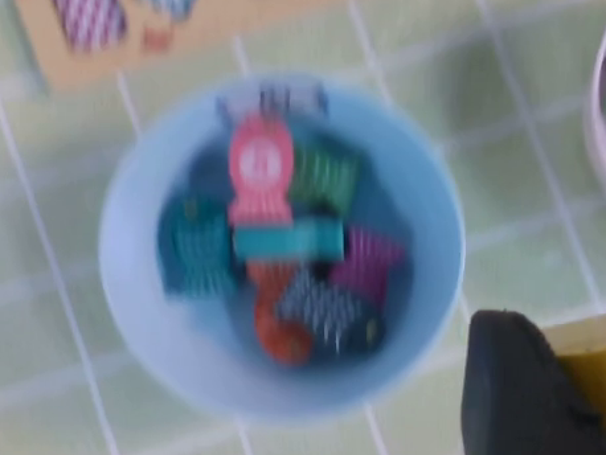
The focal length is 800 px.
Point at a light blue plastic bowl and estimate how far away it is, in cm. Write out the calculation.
Pixel: (136, 278)
Edges: (99, 247), (463, 247)
Apparent size = 463 - 99 = 364 px
True size ~ 11.8 cm
Depth = focal length * true size / apparent size = 800 * 11.8 / 364 = 25.9 cm
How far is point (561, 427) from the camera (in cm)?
7.9
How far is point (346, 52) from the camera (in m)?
0.313
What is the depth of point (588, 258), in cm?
30.3
